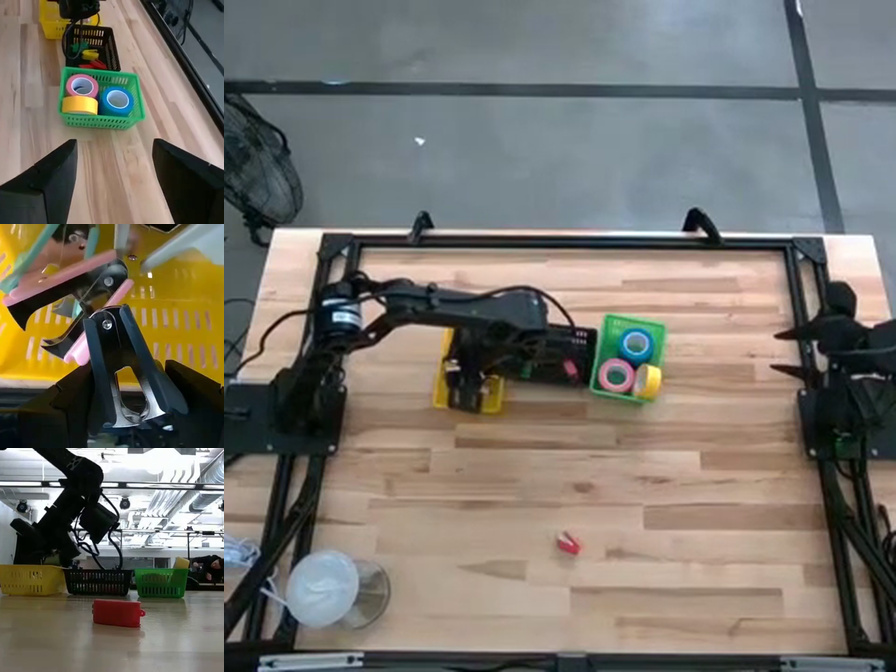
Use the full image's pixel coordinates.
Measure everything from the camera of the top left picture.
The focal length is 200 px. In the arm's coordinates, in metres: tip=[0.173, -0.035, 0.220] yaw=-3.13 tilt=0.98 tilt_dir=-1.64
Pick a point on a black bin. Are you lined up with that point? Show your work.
Black bin: at (95, 53)
Spot straight below the gripper: (85, 216)
Offset right in the picture ≈ 0.006 m
Offset up in the picture ≈ 0.348 m
Picture right, in the arm's axes = (cos(yaw), sin(yaw)) = (cos(-3.13), sin(-3.13)) = (-1.000, -0.012)
Picture up, in the arm's axes = (-sin(yaw), cos(yaw)) = (0.012, -1.000)
Move = offset right × picture right + offset up × picture up = 0.006 × (-1.000, -0.012) + 0.348 × (0.012, -1.000) = (-0.002, -0.348) m
New position = tip + move = (0.173, -0.035) + (-0.002, -0.348) = (0.171, -0.383) m
Length of the move = √((-0.002)² + (-0.348)²) = 0.348 m
Lined up (within 0.02 m)? 0.348 ≥ 0.02, so no
